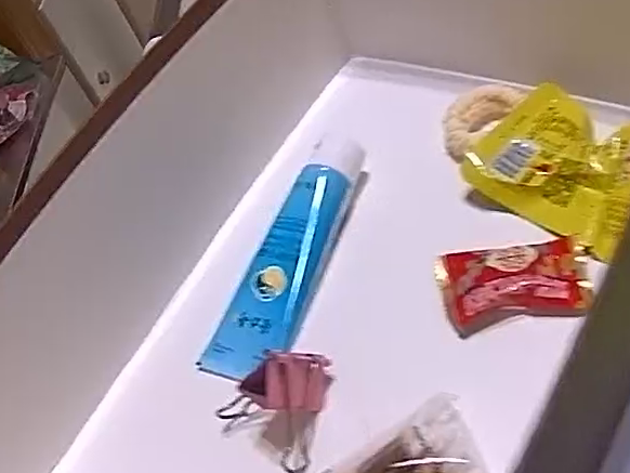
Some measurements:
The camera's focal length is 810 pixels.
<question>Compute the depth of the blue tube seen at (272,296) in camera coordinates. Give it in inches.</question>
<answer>I'd say 15.6 inches.</answer>
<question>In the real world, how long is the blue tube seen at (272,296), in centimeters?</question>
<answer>I'd put the blue tube seen at (272,296) at 13.9 centimeters.</answer>
